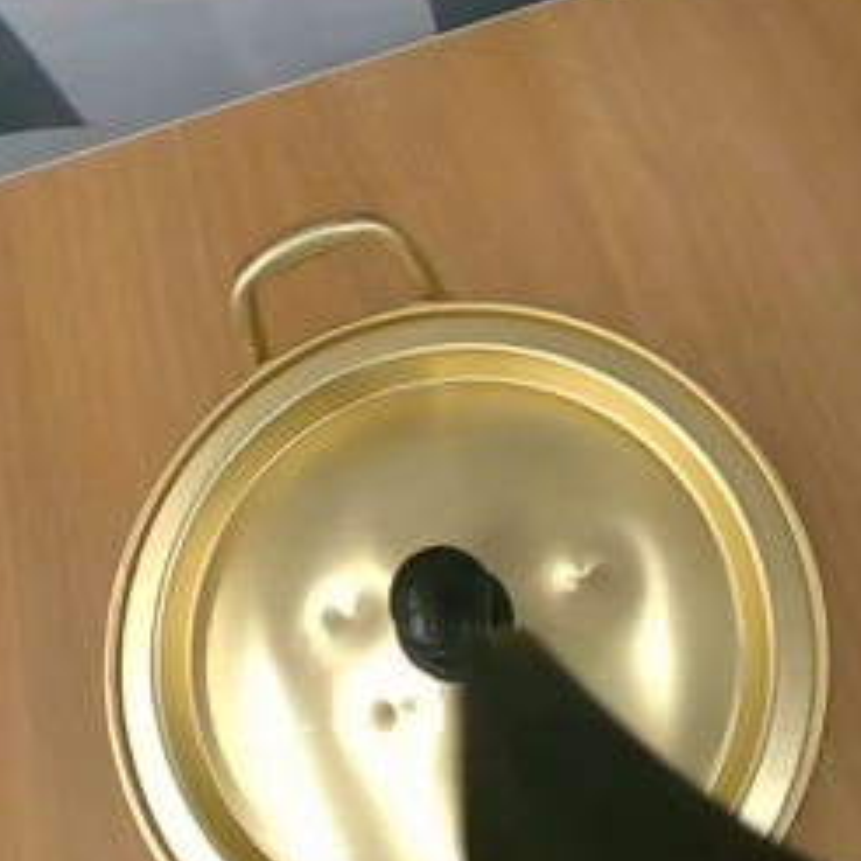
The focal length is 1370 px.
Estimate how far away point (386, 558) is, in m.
0.342
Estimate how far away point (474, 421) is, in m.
0.353
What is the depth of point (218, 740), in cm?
33.7
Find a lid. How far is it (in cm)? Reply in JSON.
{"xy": [509, 435], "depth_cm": 34.9}
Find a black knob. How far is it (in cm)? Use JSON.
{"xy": [446, 600], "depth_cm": 30.1}
